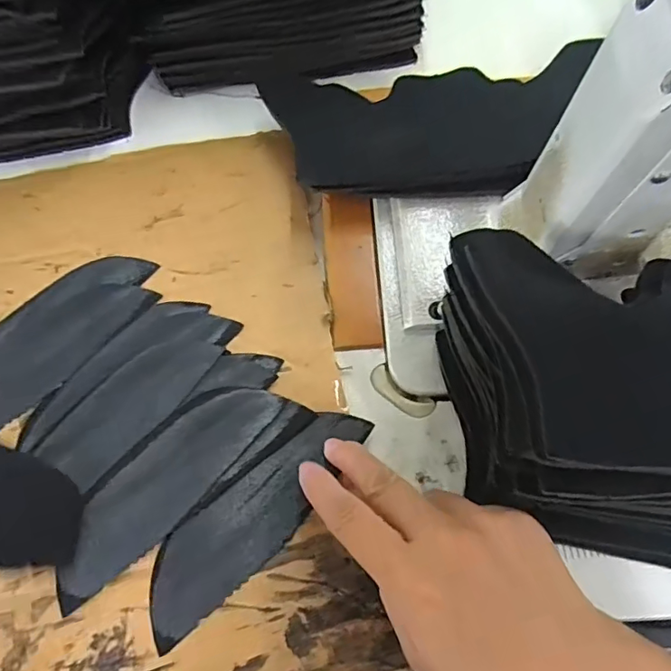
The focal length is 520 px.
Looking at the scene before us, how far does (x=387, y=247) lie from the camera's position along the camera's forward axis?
0.327 meters

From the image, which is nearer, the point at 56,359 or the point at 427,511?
the point at 427,511

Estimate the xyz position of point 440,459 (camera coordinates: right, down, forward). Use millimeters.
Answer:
(57, 67, 281)

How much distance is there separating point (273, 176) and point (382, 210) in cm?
8.4

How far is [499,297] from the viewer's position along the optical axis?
0.230 m

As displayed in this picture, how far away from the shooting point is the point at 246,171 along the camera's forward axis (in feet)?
1.213

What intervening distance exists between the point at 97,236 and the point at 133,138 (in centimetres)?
10.0

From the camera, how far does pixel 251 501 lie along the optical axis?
0.264 m

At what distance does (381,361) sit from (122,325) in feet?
0.518

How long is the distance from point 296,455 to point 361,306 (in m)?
0.101

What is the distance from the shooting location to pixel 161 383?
0.966ft

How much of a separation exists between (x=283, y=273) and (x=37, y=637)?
22.9cm

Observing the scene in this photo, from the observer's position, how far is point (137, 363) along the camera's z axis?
302mm

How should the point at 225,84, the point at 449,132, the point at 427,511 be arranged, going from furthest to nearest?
the point at 225,84 → the point at 449,132 → the point at 427,511

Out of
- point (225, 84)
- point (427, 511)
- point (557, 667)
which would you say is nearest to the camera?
point (557, 667)

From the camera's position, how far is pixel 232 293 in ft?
1.069

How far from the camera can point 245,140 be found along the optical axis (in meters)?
0.390

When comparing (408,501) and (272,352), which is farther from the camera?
(272,352)

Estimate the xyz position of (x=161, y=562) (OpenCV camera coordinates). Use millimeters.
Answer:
(-86, 112, 254)

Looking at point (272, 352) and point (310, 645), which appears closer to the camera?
point (310, 645)

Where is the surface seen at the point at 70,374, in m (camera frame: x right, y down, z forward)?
(-0.154, 0.023, 0.302)

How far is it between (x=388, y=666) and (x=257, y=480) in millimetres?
105

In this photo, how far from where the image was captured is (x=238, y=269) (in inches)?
13.17
